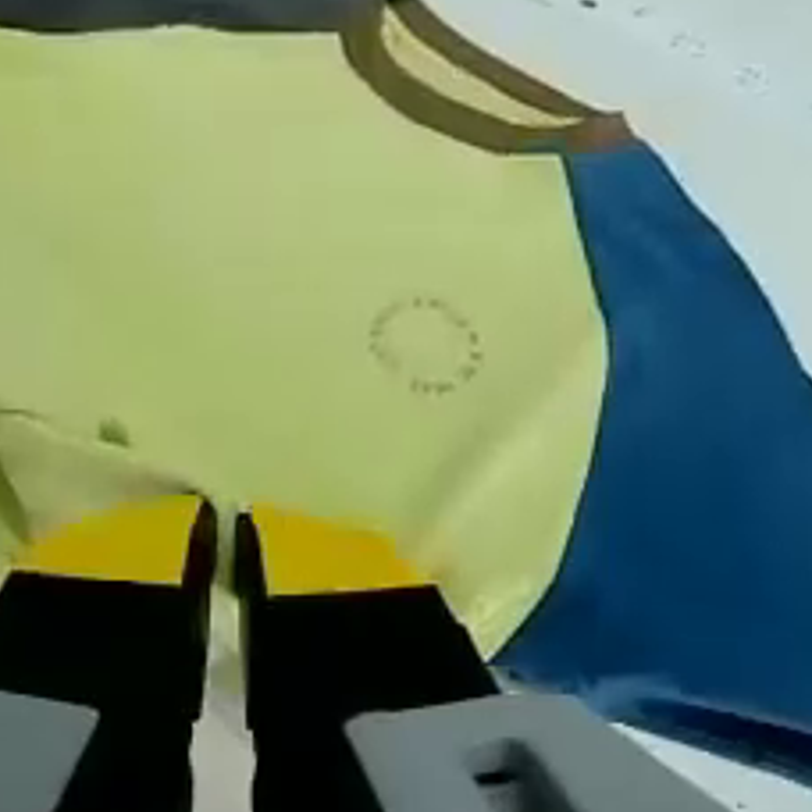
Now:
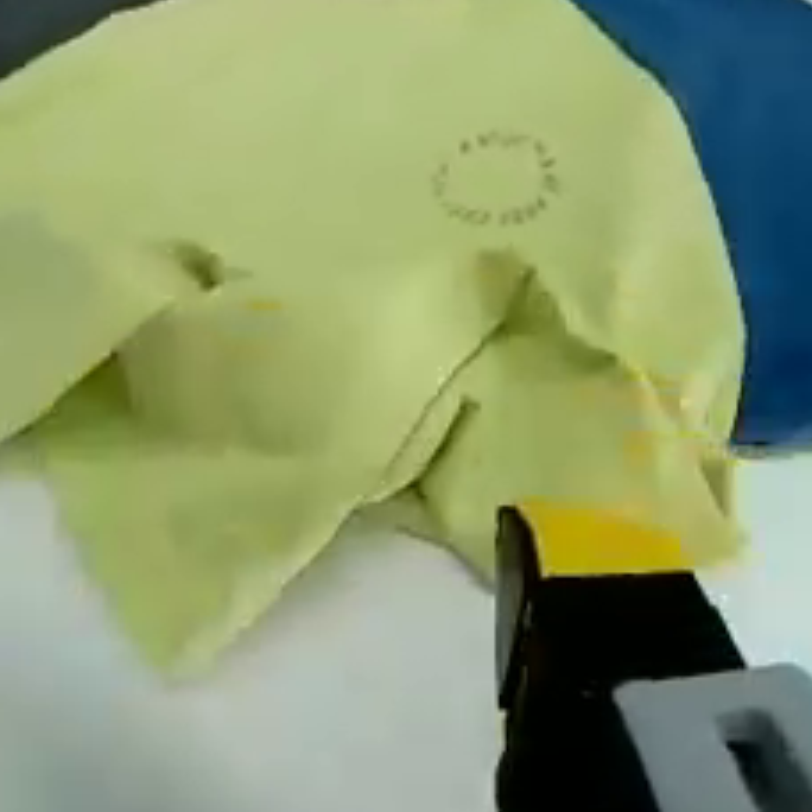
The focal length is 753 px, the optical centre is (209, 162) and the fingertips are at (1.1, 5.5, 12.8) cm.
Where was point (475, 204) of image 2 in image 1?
[396, 359]
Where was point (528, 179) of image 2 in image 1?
[451, 360]
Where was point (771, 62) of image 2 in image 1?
[714, 355]
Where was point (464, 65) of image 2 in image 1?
[454, 230]
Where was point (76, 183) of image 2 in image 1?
[71, 161]
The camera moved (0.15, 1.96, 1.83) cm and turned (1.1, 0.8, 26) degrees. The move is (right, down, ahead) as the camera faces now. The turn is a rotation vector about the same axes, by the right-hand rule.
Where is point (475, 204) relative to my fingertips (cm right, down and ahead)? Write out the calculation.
Same point in image 1: (396, 359)
Lens distortion: small
With the camera's turn undone = (396, 359) rotated by (-1.1, -0.8, -26) degrees = (456, 273)
Disparity in y = 273 - 204 = 69 px
Pixels from centre = 273 - 162 = 111 px
Depth = (focal length · move down - pixels from centre · move ahead) / disparity = (753 · 1.96 - 111 · 1.83) / 69 = (1475.88 - 203.13) / 69 = 1272.75 / 69 = 18.4 cm
Right of the camera ≈ 6.8 cm
Down from the camera ≈ 1.1 cm
Offset = (right, down, depth) - fingertips = (6.8, 1.1, 18.4) - (1.1, 5.5, 12.8) = (5.7, -4.4, 5.6) cm
Is that point where the fingertips would close? no
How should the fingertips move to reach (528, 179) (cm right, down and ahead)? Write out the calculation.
Same point in image 1: (451, 360)
Lens distortion: noticeable, but triangulation still works here
With the camera's turn undone = (451, 360) rotated by (-1.1, -0.8, -26) degrees = (506, 250)
Disparity in y = 250 - 179 = 71 px
Pixels from centre = 250 - 162 = 88 px
Depth = (focal length · move down - pixels from centre · move ahead) / disparity = (753 · 1.96 - 88 · 1.83) / 71 = (1475.88 - 161.04) / 71 = 1314.84 / 71 = 18.5 cm
Right of the camera ≈ 8.4 cm
Down from the camera ≈ 0.5 cm
Offset = (right, down, depth) - fingertips = (8.4, 0.5, 18.5) - (1.1, 5.5, 12.8) = (7.3, -5.0, 5.7) cm
Is that point where the fingertips would close? no
